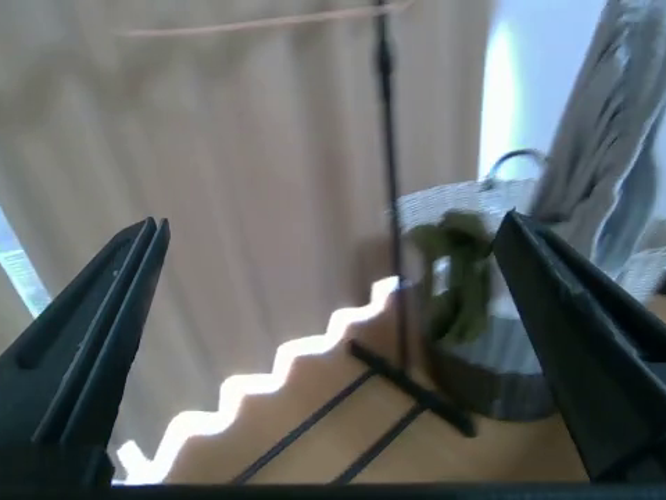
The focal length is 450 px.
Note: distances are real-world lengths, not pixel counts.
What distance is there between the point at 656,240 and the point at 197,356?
1.008m

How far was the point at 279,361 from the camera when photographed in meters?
1.271

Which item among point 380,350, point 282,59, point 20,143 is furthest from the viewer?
point 380,350

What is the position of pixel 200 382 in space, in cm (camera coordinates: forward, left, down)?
(110.3, 33.4, 33.2)

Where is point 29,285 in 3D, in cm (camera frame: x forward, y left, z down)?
(75.1, 53.7, 6.3)

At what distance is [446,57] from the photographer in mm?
1270

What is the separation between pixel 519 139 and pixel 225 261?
1064mm

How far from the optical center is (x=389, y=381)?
1209 millimetres

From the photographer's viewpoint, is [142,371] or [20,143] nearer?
[20,143]

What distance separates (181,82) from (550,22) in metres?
1.066

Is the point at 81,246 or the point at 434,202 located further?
the point at 434,202

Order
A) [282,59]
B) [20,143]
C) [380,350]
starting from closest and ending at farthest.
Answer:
[20,143] < [282,59] < [380,350]

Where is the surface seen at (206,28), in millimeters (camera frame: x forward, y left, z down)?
(787, 228, -397)

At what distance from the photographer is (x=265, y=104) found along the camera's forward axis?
940 mm

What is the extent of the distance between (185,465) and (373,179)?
0.869 metres

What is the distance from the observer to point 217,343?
3.590 ft

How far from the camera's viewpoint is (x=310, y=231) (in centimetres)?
116.2

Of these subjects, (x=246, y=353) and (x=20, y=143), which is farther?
(x=246, y=353)

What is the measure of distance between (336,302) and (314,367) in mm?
201

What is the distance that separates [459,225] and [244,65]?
513 mm

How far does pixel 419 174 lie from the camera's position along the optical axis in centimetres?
138.7

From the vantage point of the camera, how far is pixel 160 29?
29.39 inches

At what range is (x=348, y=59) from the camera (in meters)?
1.040
